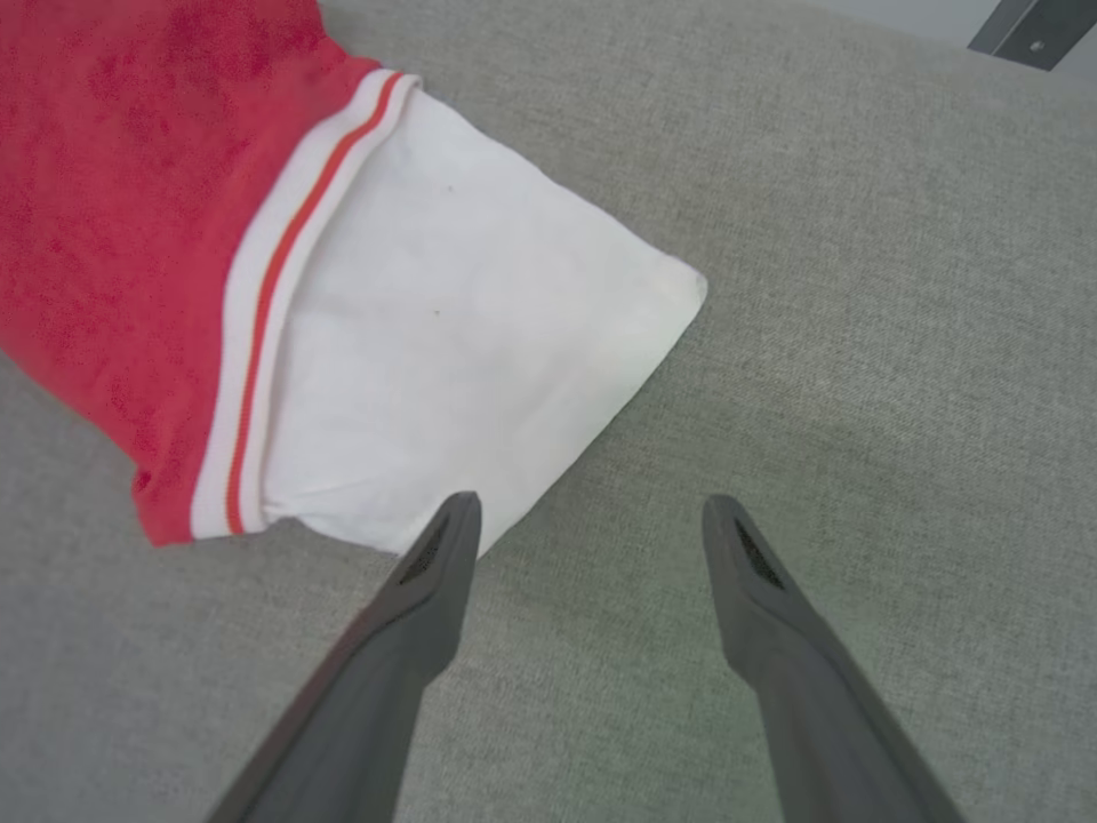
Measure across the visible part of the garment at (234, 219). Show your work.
True size ≈ 13.8 cm
Edge pixels: (92, 420), (350, 56)
Size in pixels = √((350 - 92)² + (420 - 56)²) = 446 px
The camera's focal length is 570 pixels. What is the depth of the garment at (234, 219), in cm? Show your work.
Depth = focal length · true size / size in pixels = 570 · 13.8 / 446 = 17.6 cm
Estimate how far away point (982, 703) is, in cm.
15.4
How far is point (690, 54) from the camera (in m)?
0.20
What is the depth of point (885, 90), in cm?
19.9
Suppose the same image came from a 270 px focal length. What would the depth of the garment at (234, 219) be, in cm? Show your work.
Depth = focal length · true size / size in pixels = 270 · 13.8 / 446 = 8.4 cm
